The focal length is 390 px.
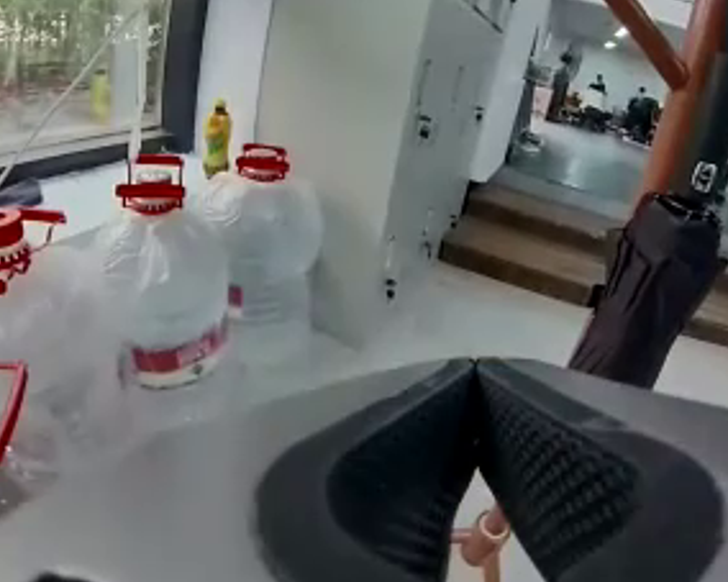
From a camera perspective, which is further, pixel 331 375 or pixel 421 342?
pixel 421 342

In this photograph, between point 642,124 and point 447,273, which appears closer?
point 447,273

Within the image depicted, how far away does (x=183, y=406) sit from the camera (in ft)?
2.575

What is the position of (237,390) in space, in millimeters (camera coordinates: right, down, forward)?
(-293, 235, 945)

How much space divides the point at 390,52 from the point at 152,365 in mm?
752

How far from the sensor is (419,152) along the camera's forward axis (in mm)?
908

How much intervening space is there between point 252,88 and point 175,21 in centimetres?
35.0

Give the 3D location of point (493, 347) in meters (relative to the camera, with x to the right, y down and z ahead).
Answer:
(0.387, 0.186, 1.177)

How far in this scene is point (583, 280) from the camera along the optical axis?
53.67 inches

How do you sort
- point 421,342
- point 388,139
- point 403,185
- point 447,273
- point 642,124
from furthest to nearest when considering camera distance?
point 642,124
point 447,273
point 421,342
point 403,185
point 388,139

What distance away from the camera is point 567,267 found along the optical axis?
143.5 cm

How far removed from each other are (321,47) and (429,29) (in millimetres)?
254

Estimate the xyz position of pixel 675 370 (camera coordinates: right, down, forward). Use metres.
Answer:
(1.038, 0.350, 1.107)

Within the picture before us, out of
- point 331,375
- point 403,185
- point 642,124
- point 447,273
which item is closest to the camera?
point 403,185

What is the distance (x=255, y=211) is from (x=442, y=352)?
651 millimetres

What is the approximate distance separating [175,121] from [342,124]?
576mm

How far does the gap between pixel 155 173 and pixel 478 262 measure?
3.840ft

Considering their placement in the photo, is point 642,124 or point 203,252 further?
point 642,124

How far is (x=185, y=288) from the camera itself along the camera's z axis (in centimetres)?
66.1

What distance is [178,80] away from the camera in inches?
39.35

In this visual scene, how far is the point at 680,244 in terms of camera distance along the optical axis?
0.568 feet

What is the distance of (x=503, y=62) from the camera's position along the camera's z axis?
132.5cm

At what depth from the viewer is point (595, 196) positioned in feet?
5.757
